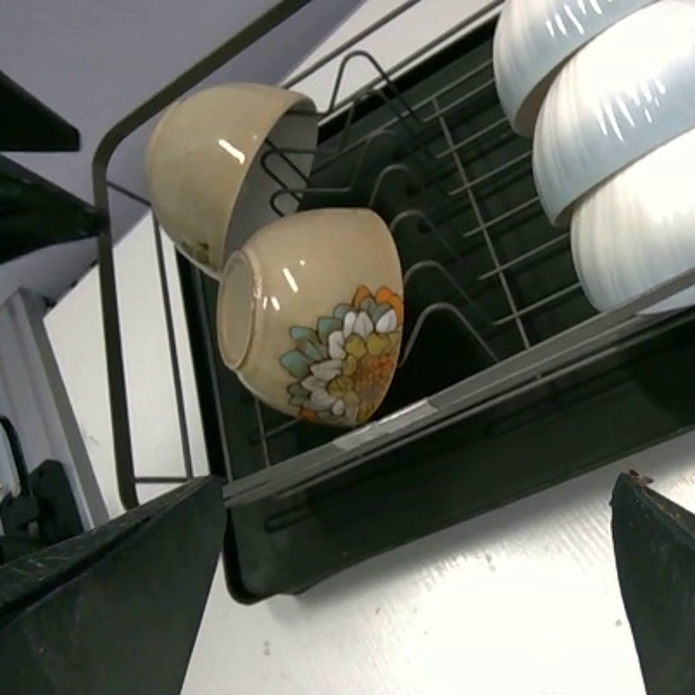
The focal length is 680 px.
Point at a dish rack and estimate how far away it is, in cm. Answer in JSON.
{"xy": [525, 413], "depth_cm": 36.4}
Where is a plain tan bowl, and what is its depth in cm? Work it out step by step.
Position in the image: (211, 188)
Endpoints: (160, 224), (292, 93)
Apparent size = √((292 − 160)² + (224 − 93)²) = 186 px
Physical size ≈ 9.7 cm
Distance from the camera = focal length × physical size ÷ apparent size = 680 × 9.7 ÷ 186 = 35.5 cm
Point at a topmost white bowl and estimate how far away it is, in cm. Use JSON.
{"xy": [540, 33], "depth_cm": 28.1}
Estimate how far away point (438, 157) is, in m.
0.433
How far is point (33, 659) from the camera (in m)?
0.081
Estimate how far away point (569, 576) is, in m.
0.364
